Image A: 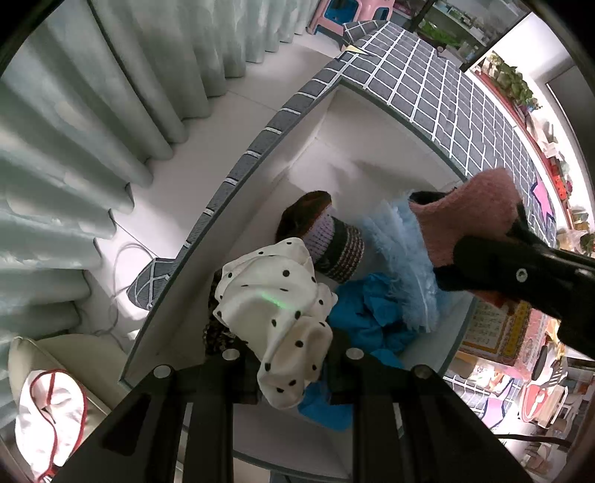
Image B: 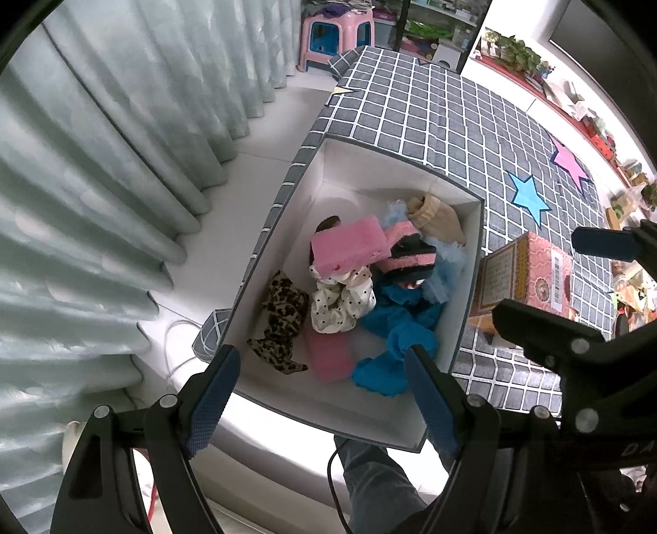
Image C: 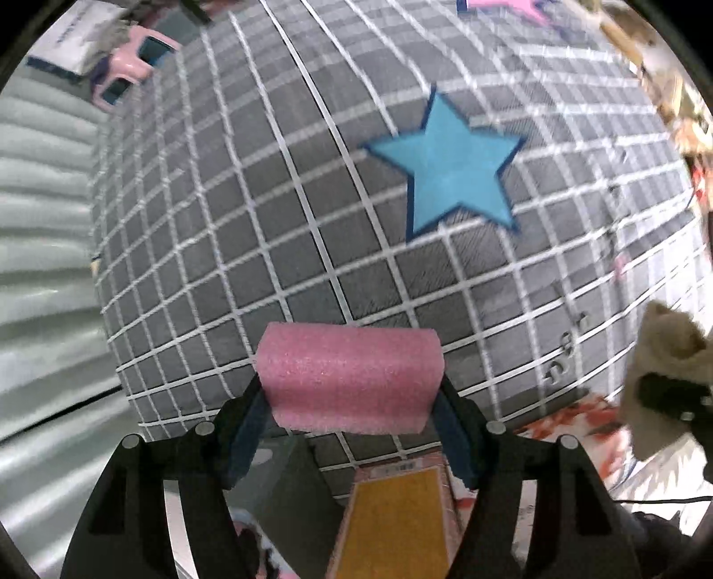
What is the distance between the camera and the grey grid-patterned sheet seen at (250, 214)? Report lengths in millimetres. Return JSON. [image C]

{"value_mm": 195}

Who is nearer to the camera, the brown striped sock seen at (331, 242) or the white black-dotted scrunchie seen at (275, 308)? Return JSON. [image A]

{"value": "white black-dotted scrunchie"}

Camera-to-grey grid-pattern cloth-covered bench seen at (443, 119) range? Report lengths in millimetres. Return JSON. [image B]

{"value_mm": 405}

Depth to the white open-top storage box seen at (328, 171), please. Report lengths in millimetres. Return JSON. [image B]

{"value_mm": 326}

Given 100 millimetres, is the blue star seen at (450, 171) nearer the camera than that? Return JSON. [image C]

{"value": false}

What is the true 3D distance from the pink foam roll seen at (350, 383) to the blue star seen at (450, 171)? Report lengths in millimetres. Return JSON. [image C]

{"value_mm": 157}

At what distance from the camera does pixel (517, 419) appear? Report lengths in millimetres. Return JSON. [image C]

{"value_mm": 174}

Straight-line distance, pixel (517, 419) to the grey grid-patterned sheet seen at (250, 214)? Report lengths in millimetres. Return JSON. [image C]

{"value_mm": 268}

